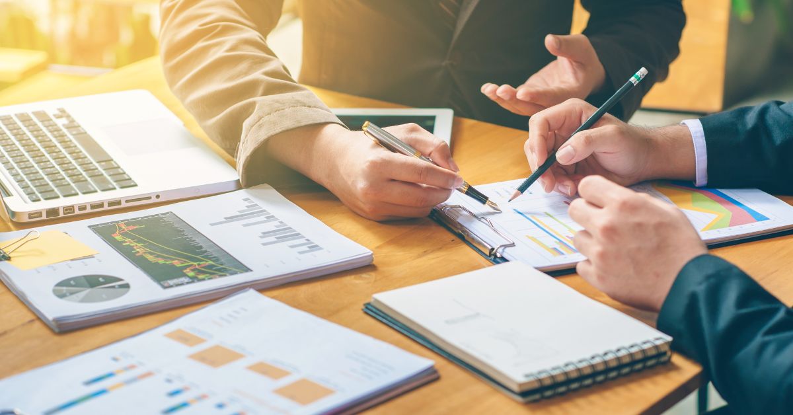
Between the white tablet at pixel column 401, row 115 and the pen at pixel column 412, row 151, which is further from where the shot was taken?
A: the white tablet
B: the pen
A
I want to know how far the spiral notebook at pixel column 521, row 331 is from the camera.
A: 16.5 in
B: 30.3 in
B
What is the real-world size of the spiral notebook at pixel column 521, row 331 at its longest?
A: 7.9 in
B: 2.0 in
C: 4.0 in
D: 1.0 in
A
From the camera, how far is the black pencil at pixel column 582, row 127?
A: 39.3 in
B: 78.6 in
A
What is the direct line distance between the white tablet at pixel column 401, row 115 and the pen at pixel column 412, row 151?
A: 11.7 in
B: 4.5 in
C: 7.3 in
D: 2.8 in
C
